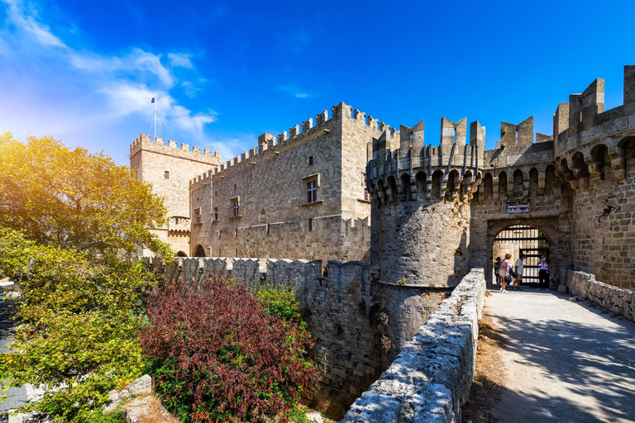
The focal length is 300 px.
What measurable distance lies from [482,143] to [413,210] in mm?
3037

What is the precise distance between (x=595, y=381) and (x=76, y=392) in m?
10.5

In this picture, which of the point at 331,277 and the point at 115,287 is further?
the point at 115,287

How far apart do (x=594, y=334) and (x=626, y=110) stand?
19.2ft

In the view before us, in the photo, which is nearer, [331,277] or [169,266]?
[331,277]

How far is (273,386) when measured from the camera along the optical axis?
29.3ft

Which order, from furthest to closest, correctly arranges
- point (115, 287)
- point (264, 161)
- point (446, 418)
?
point (264, 161) → point (115, 287) → point (446, 418)

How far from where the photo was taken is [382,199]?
9492 millimetres

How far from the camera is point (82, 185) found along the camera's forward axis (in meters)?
13.3

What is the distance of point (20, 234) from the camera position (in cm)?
1106

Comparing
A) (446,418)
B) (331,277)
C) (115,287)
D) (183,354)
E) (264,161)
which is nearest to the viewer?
(446,418)

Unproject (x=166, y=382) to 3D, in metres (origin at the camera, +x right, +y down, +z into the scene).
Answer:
(-4.61, 5.24, 9.13)

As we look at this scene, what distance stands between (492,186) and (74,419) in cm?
1371

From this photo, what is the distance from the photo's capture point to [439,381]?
2531 mm

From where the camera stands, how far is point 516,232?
1822 centimetres

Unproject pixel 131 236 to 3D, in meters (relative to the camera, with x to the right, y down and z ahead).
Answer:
(-8.93, 1.21, 14.38)

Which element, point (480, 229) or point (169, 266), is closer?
point (480, 229)

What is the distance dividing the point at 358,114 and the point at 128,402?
1455cm

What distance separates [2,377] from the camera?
7.41 meters

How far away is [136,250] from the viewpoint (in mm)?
14633

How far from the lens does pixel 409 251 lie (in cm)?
866

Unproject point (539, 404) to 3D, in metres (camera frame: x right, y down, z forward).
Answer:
(2.46, 2.14, 3.31)

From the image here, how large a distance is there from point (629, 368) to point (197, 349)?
9759 mm
